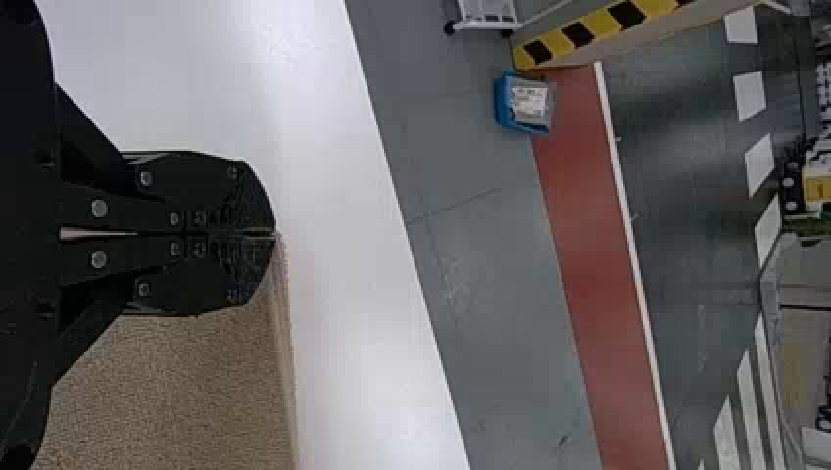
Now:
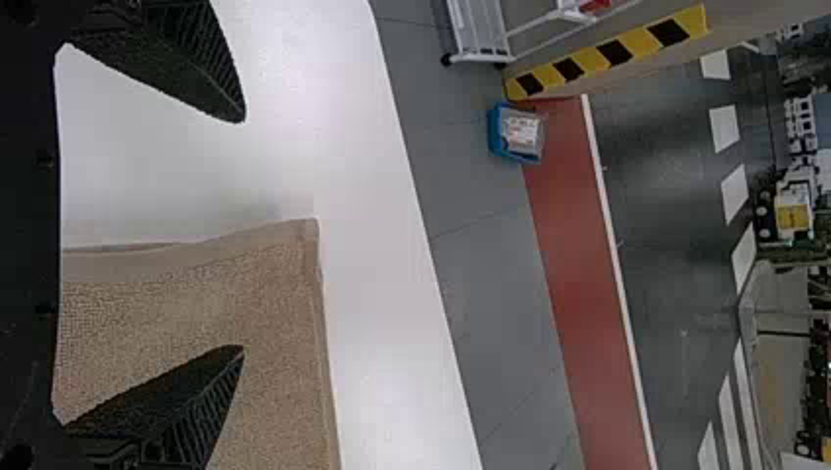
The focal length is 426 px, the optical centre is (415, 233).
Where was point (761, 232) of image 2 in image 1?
[787, 204]
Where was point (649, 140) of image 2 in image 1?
[667, 109]
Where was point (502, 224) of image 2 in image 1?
[510, 197]
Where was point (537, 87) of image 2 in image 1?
[546, 54]
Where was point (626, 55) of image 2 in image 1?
[638, 17]
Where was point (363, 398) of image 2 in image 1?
[322, 357]
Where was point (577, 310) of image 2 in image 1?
[588, 284]
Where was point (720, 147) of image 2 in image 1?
[744, 116]
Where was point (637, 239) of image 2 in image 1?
[653, 213]
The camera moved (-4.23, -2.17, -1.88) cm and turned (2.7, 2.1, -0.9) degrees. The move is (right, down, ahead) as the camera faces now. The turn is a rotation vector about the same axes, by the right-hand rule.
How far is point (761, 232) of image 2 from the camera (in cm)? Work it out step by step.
Same point in image 1: (787, 204)
Lens distortion: small
With the camera's turn undone = (787, 204) rotated by (-2.7, -2.1, 0.9) degrees = (760, 230)
Disparity in y = 230 - 232 = -2 px, too small to triangulate
Depth ~ 698.5 cm
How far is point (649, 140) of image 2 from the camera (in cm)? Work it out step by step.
Same point in image 1: (667, 109)
Lens distortion: small
With the camera's turn undone = (667, 109) rotated by (-2.7, -2.1, 0.9) degrees = (645, 136)
Disparity in x = 645 - 649 = -4 px, too small to triangulate
Depth ~ 349.4 cm
